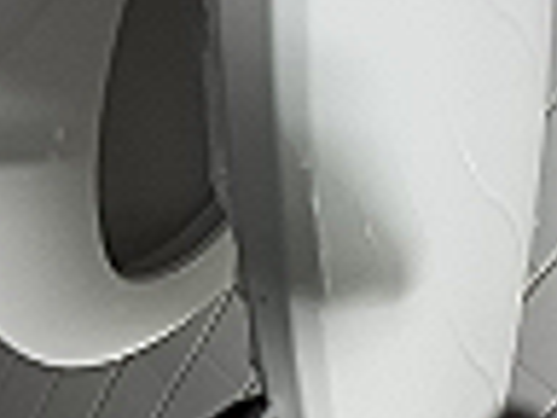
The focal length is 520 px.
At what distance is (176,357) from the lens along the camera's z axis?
0.643m

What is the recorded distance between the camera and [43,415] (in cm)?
76.4

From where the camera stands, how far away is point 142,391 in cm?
67.6

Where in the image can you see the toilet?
[420,200]

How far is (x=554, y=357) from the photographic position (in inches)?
17.42

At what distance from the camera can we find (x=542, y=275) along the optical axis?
1.445ft
